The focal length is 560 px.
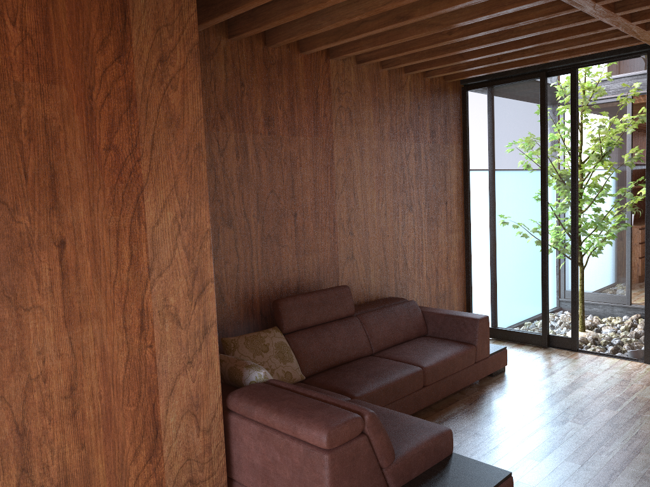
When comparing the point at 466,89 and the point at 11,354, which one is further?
the point at 466,89

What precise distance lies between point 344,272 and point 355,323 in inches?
18.8

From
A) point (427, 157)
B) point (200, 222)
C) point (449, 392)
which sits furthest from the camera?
point (427, 157)

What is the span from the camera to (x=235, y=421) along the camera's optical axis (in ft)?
7.69

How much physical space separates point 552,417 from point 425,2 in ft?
8.08

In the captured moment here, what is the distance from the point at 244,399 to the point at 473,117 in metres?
3.61

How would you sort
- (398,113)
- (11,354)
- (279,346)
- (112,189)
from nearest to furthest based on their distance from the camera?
(11,354)
(112,189)
(279,346)
(398,113)

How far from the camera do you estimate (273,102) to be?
139 inches

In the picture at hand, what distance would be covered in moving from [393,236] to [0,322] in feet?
10.2

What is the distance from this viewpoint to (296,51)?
3.64 meters

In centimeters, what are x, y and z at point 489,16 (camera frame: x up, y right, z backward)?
(125, 84, -304)

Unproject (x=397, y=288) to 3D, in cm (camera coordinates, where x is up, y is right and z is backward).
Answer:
(-33, 50, -448)

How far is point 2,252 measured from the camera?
172cm

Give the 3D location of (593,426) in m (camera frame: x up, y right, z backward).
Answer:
(-1.02, 1.46, -3.18)

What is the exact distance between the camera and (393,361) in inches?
139

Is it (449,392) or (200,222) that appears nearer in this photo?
(200,222)

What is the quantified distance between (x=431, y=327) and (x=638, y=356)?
5.63 ft

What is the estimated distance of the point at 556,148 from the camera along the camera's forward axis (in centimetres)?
457

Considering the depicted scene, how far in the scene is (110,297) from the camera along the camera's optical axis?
197 cm

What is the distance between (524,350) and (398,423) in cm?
247

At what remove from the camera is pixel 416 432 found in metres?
2.47

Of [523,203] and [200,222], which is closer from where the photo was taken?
[200,222]

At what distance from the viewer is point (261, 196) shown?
348 cm
